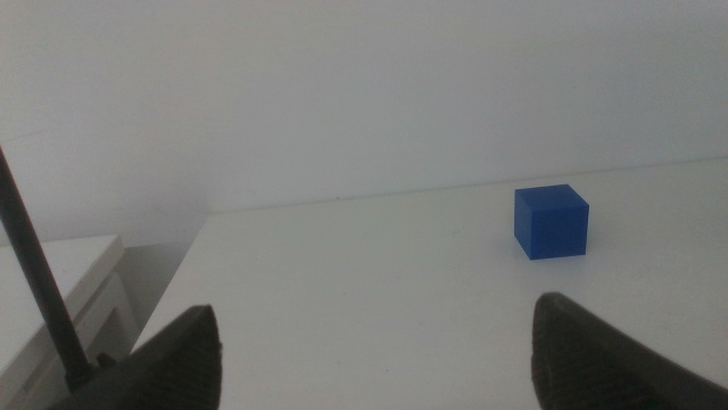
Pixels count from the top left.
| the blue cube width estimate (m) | 0.07 |
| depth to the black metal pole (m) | 0.39 |
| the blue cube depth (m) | 0.46 |
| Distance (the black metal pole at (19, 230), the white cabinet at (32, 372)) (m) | 0.12 |
